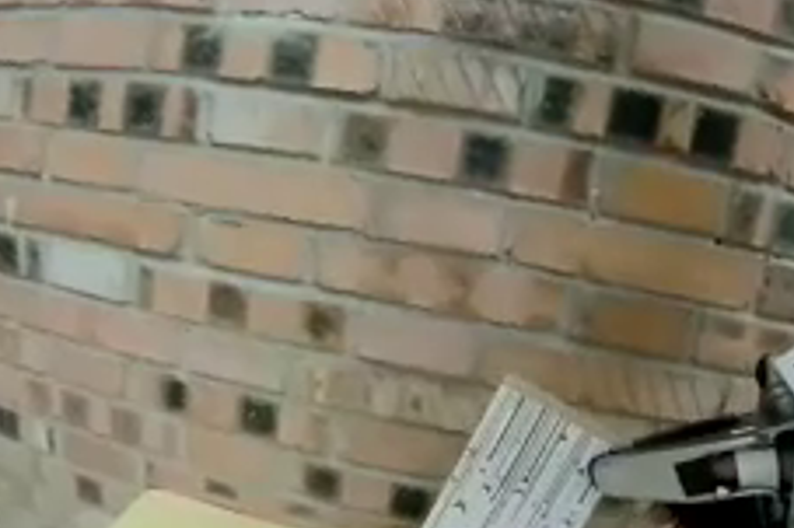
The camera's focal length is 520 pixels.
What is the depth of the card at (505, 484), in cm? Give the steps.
True size: about 9.0 cm
Edges: (460, 460), (583, 527)
Size in the image = sqrt((583 - 460)^2 + (527 - 460)^2) = 140 px
Depth = focal length * true size / size in the image = 520 * 9.0 / 140 = 33.4 cm
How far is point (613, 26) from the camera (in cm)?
40.0
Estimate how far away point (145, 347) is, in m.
0.54
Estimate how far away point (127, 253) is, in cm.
50.9
